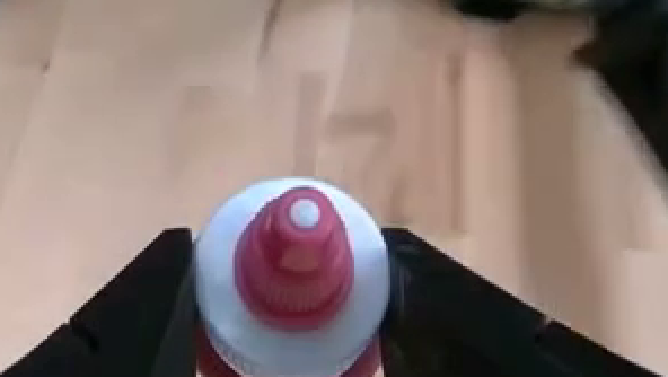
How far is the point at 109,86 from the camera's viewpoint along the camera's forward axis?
1.430 feet

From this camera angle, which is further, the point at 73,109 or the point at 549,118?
the point at 549,118

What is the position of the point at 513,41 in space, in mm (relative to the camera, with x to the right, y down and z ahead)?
(113, -95, 487)

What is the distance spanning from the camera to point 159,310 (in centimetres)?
7.7

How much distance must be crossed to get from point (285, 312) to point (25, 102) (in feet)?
1.266

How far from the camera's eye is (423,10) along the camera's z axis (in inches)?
19.24

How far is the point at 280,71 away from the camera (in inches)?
17.95

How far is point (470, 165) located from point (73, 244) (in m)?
0.233

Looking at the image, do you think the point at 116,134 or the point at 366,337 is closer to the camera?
the point at 366,337

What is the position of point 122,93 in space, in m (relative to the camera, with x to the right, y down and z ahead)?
(-0.131, -0.058, 0.435)

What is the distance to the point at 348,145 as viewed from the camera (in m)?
0.440

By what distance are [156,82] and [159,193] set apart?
2.97 inches

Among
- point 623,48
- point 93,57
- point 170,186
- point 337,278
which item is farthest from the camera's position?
point 93,57

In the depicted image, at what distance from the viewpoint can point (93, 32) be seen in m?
0.451

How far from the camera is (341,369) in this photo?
97 mm

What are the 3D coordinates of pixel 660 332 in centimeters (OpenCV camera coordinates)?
(16.7, 7.4, 41.6)

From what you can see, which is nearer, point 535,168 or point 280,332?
point 280,332

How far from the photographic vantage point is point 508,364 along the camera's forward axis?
0.228 ft

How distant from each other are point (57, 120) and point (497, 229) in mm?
264

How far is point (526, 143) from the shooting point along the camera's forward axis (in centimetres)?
45.6

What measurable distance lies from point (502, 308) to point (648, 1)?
0.772ft

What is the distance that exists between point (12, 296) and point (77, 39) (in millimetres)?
171

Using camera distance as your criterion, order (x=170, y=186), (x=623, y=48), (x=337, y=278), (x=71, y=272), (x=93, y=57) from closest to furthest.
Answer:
(x=337, y=278) → (x=623, y=48) → (x=71, y=272) → (x=170, y=186) → (x=93, y=57)
